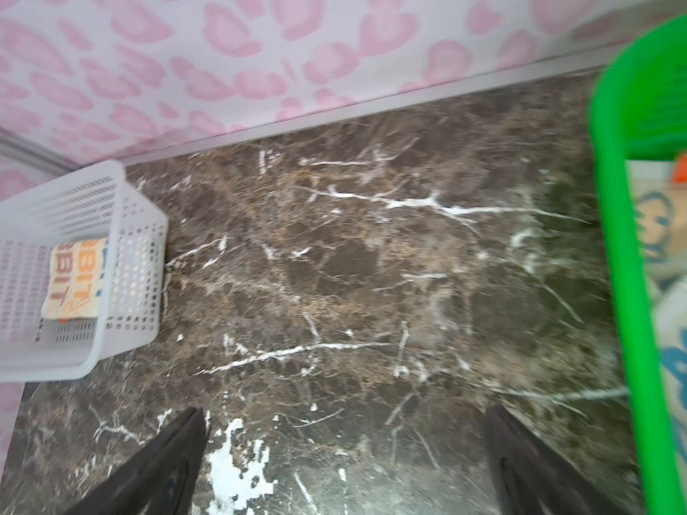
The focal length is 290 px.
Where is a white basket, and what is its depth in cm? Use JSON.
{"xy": [7, 346], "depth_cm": 48.1}
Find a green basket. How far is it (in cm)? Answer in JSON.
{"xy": [675, 101], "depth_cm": 23.8}
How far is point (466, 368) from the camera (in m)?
0.286
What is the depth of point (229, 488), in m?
0.350
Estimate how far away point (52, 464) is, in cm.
46.6
